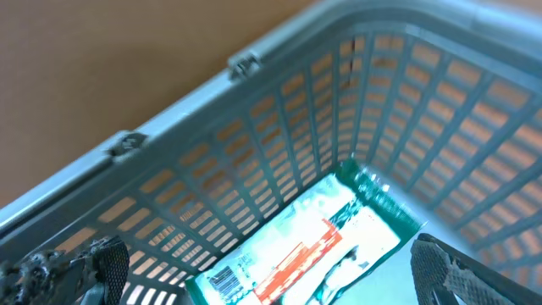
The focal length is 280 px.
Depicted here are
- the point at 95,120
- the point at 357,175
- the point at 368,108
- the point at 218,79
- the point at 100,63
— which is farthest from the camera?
the point at 357,175

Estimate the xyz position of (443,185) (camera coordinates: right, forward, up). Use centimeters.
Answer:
(19.7, 31.4, -3.8)

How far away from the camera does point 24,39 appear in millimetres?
218

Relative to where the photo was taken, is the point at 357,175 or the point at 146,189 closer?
the point at 146,189

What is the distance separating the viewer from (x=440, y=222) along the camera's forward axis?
349 millimetres

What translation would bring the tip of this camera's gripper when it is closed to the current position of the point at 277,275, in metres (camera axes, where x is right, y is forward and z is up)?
(0.008, 0.225, -0.109)

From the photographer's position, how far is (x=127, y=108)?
0.299 metres

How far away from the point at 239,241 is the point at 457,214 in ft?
0.890

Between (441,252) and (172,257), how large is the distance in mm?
287

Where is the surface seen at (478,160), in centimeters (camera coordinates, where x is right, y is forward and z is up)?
(19.7, 25.9, -0.7)

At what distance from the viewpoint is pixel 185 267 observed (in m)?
0.330

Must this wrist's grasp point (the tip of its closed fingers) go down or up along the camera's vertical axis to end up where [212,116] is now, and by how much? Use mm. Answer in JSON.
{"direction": "up", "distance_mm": 63}

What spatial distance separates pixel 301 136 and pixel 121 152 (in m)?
0.189

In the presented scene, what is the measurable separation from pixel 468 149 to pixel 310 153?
0.167 meters

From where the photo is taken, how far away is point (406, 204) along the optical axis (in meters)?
0.371

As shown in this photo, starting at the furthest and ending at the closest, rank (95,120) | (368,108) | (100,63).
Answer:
(368,108) → (95,120) → (100,63)

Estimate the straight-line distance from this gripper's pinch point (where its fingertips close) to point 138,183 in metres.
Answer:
0.153

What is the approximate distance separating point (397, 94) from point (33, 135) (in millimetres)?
367

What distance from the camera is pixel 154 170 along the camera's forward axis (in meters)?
0.212

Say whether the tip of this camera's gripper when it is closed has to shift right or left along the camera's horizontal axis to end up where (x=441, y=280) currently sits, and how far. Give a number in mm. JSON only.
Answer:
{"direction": "right", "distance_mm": 48}

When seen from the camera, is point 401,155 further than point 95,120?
Yes

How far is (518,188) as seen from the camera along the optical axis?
0.793 ft

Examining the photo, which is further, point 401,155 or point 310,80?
point 401,155

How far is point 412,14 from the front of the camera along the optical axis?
0.227 meters

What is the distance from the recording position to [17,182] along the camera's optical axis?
0.924ft

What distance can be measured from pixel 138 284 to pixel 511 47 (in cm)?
38.5

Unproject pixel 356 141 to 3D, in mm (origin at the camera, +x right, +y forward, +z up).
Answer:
(119, 387, 16)
